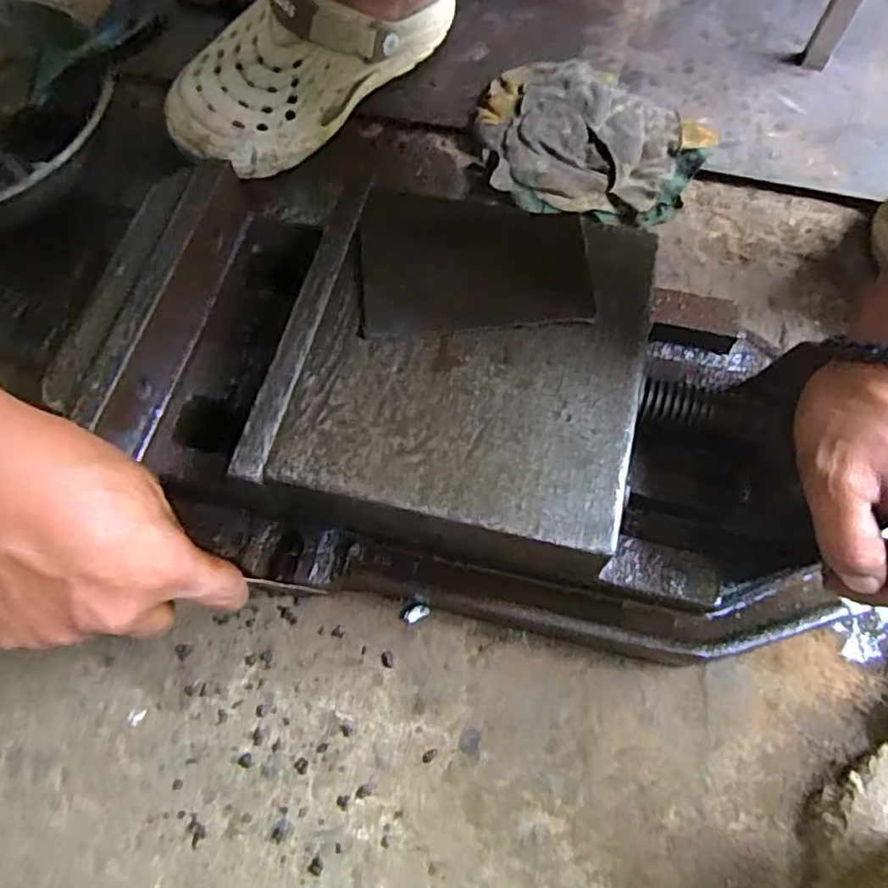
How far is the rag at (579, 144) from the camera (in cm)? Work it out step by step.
Edge pixels: (480, 96), (681, 206)
Physical span ≈ 17.8 cm
Span in the image = sqrt((681 - 480)^2 + (206 - 96)^2) = 229 px
Focal length ≈ 650 px
Depth = focal length * physical span / span in the image = 650 * 17.8 / 229 = 50.5 cm
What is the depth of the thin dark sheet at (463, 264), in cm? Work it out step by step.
Edge pixels: (360, 264), (588, 259)
Physical span ≈ 11.9 cm
Span in the image = sqrt((588 - 360)^2 + (264 - 259)^2) = 228 px
Depth = focal length * physical span / span in the image = 650 * 11.9 / 228 = 33.9 cm
